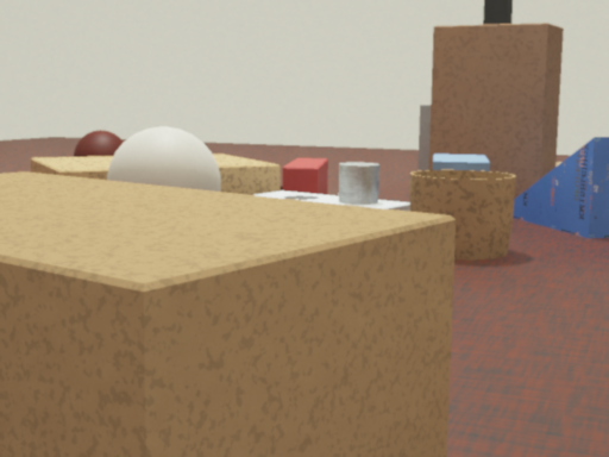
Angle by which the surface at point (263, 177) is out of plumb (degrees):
0
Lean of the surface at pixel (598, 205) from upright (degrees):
0
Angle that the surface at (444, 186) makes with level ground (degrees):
90
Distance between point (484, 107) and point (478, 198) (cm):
23
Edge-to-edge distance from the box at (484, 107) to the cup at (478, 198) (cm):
18
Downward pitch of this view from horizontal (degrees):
9
